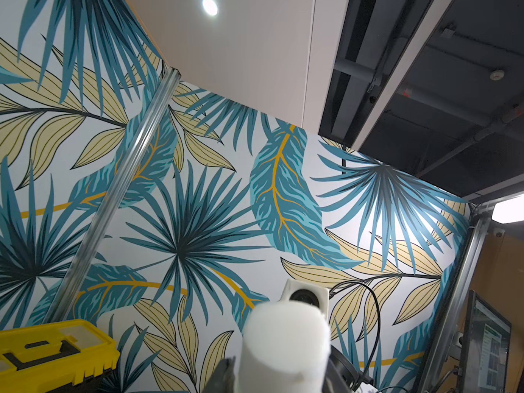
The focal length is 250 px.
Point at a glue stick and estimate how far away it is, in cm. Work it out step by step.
Position in the image: (286, 336)
Edge pixels: (237, 372), (322, 384)
Apparent span = √((322 - 237)² + (384 - 372)²) = 86 px
Real span ≈ 2.2 cm
Distance from the camera = focal length · real span / apparent span = 250 · 2.2 / 86 = 6.4 cm
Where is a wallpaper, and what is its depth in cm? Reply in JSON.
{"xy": [253, 205], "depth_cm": 76.8}
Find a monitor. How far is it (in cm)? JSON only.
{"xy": [487, 328], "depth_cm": 61.7}
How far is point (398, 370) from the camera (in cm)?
70.0
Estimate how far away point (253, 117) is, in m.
0.805
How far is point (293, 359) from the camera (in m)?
0.061
